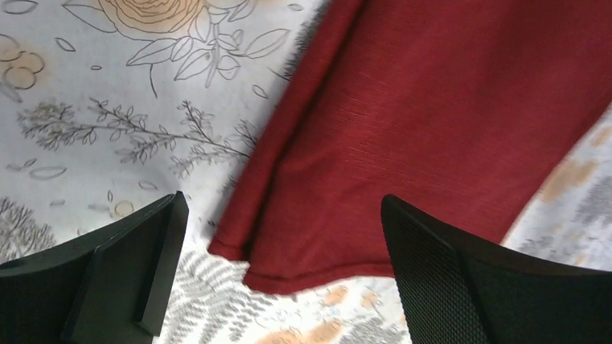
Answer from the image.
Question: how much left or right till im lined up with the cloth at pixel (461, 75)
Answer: 101 mm right

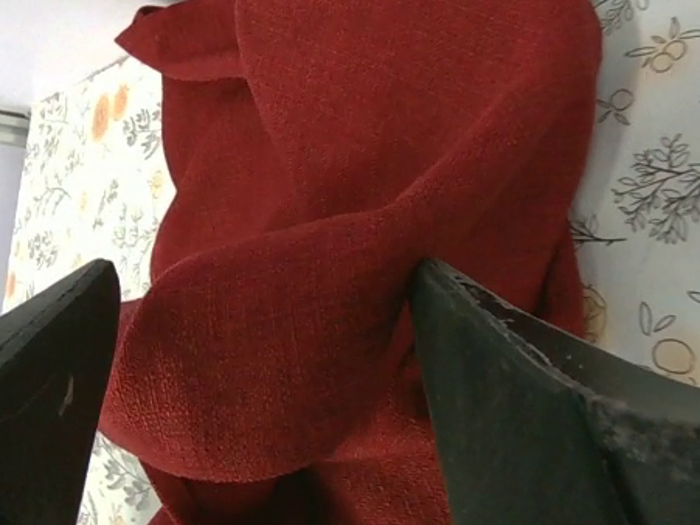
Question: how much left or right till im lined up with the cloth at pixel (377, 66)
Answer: 34 mm right

